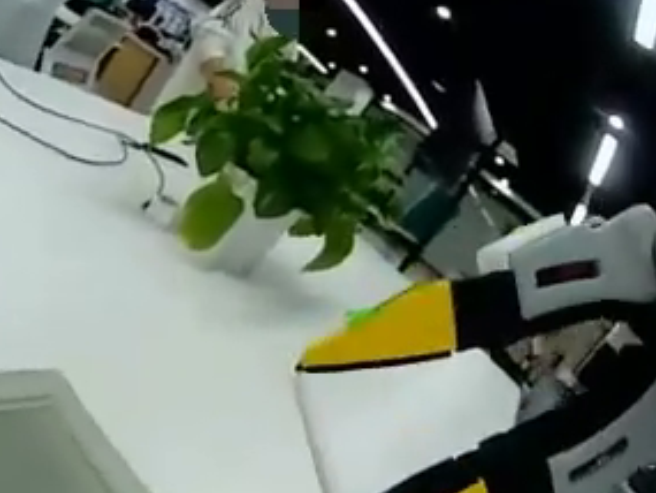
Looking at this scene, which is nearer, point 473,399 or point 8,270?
point 8,270

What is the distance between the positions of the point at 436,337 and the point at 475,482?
4.8 centimetres

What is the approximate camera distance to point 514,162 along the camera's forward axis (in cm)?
549.1

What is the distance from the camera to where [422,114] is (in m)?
5.540

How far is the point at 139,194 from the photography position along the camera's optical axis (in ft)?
2.246

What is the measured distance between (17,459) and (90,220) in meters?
0.374

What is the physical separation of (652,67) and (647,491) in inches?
117.15

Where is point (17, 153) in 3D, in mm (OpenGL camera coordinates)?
(-385, 128, -514)

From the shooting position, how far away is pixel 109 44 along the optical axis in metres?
2.535

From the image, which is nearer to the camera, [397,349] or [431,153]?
[397,349]

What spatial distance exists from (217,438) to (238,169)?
347mm

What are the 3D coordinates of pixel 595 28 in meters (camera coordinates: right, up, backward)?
(2.120, 1.748, -3.142)

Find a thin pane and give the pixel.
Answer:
[316, 448]

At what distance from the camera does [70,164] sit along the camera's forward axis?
60.4 centimetres

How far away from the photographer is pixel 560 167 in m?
5.078

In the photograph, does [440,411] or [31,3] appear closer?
[440,411]

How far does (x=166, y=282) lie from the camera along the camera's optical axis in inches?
20.18

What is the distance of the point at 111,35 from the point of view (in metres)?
2.490
